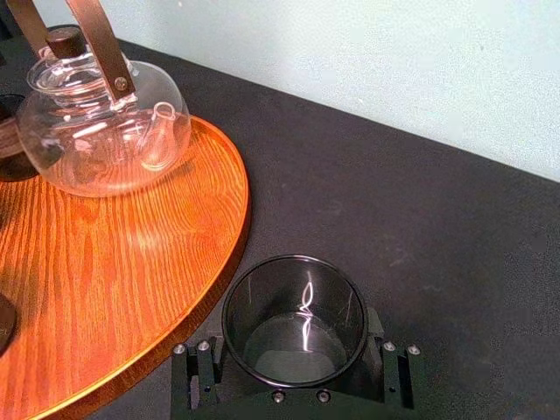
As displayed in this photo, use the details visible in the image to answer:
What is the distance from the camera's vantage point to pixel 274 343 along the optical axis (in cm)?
19.8

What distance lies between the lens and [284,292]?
190mm

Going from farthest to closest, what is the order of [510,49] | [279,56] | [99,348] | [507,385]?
[279,56] > [510,49] > [99,348] > [507,385]

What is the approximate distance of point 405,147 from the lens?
32.7 centimetres

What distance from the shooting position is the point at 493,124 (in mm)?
301

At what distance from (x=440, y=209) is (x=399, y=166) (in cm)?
5.9

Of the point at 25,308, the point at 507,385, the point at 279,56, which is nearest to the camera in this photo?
the point at 507,385

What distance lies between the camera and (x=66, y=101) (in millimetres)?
259

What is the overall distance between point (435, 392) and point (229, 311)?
4.57 inches

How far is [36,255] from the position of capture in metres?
0.266

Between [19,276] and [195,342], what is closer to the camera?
[195,342]

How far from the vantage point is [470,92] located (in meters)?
0.297

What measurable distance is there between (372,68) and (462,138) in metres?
0.112

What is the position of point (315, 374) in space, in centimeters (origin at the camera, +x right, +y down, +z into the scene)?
(1.8, 8.7, 18.7)

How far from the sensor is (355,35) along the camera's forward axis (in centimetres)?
33.5

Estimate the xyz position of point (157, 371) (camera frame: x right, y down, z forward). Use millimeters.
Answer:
(-73, 91, 199)

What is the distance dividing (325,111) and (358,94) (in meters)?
0.040

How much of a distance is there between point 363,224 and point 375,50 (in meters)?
0.180

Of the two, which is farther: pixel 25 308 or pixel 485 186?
pixel 485 186

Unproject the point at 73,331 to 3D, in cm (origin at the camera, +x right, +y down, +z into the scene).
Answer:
(-13.3, 7.4, 21.8)

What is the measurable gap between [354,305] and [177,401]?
9.1cm

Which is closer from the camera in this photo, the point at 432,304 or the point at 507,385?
the point at 507,385

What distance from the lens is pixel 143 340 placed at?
0.686 ft
